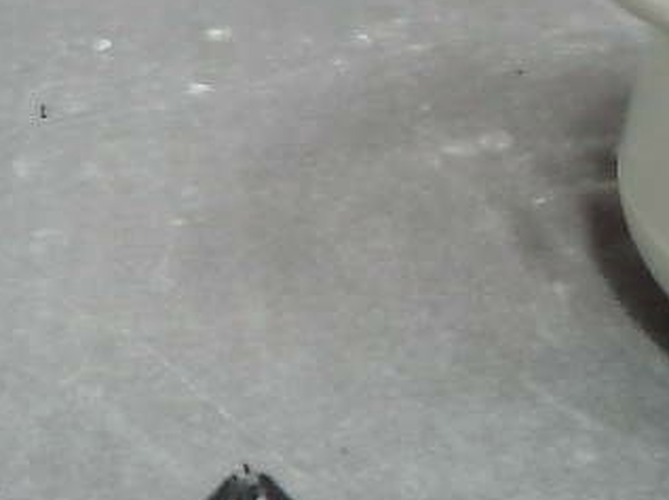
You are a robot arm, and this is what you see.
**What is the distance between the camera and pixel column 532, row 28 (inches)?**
Somewhere near 20.9 inches.

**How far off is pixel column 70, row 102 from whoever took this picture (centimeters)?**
Around 46.3 centimeters.

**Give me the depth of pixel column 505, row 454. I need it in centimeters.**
Around 27.0 centimeters.

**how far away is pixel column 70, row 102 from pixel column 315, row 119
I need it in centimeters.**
About 12.1 centimeters, straight-line.

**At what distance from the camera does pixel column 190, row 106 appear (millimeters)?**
I'd say 458 millimeters.

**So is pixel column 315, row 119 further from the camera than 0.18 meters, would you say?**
yes

